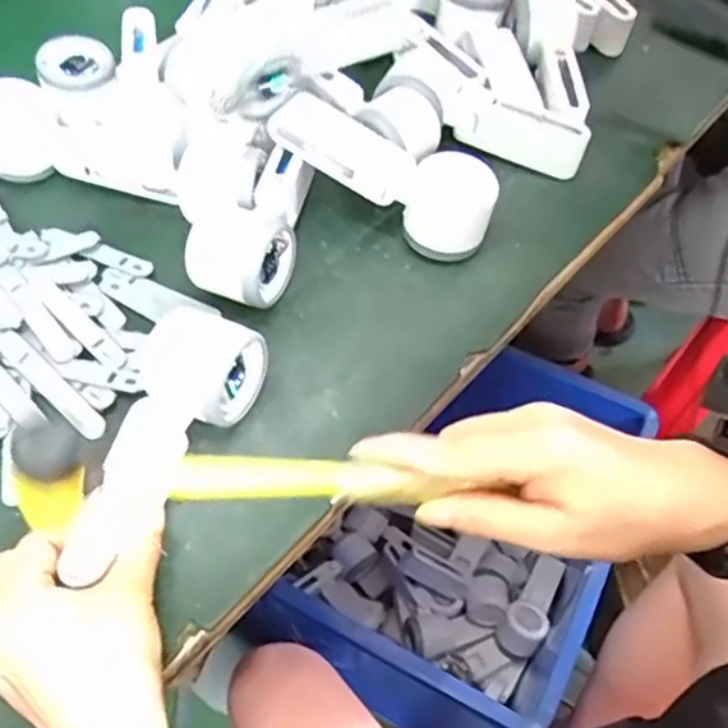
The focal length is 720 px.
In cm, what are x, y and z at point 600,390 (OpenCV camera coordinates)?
(29.2, 3.2, 88.1)

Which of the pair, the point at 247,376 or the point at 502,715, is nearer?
the point at 247,376

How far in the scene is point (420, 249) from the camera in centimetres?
51.3

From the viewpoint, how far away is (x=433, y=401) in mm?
438

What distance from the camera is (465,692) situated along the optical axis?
68.9 centimetres

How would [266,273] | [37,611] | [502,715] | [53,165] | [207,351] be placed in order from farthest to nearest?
[502,715] → [53,165] → [266,273] → [207,351] → [37,611]

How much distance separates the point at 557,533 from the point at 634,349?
3.717 ft

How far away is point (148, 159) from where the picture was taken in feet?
1.805

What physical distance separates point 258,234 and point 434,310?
12.9cm

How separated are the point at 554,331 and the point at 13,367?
73.3 centimetres

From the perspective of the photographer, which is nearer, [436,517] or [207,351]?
[436,517]

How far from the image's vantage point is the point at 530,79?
0.595 meters

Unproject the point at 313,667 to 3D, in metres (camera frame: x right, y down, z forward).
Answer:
(-0.044, 0.266, 0.627)

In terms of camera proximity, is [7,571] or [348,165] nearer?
[7,571]

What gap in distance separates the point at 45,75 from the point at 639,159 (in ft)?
1.577

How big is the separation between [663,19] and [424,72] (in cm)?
19.4

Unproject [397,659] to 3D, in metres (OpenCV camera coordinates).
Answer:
(0.034, 0.295, 0.715)

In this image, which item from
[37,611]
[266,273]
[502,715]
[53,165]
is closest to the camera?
[37,611]

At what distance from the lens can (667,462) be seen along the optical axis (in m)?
0.317

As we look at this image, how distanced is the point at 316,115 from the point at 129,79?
16.0cm

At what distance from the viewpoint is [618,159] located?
58.2 cm

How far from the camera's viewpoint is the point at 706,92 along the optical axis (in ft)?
1.855

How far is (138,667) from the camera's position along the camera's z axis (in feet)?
1.021
